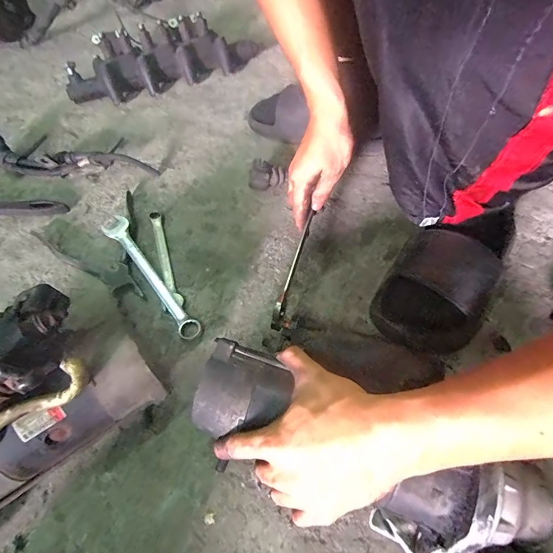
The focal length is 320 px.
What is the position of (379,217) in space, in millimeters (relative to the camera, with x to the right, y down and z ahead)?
(162, -92, 504)

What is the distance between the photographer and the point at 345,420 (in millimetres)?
229

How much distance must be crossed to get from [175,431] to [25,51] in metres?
0.894

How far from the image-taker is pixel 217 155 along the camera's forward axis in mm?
568

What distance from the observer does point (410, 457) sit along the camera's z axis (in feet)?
0.673

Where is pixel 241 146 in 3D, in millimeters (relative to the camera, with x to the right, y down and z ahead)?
(-63, -236, 581)

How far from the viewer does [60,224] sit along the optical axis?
492 mm

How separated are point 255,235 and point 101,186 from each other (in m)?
0.274

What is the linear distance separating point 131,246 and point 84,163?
18.8 centimetres

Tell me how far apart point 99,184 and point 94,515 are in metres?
0.456

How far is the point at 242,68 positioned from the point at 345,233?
47.1 cm

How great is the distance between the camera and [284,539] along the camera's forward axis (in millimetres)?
303

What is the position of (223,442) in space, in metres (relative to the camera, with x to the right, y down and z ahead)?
(-0.046, 0.142, 0.274)

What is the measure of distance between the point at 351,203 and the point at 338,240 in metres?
0.083

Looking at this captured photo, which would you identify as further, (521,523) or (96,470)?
(96,470)

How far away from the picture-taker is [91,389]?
0.289m

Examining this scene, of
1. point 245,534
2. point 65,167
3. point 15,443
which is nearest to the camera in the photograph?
point 15,443

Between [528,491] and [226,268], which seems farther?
[226,268]

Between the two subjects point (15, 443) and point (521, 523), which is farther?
point (15, 443)

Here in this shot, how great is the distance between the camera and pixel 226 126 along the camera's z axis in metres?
0.610

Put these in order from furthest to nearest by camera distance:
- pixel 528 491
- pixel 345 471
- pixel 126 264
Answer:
pixel 126 264
pixel 528 491
pixel 345 471

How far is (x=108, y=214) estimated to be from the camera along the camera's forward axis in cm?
50.1

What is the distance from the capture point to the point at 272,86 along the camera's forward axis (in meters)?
0.666
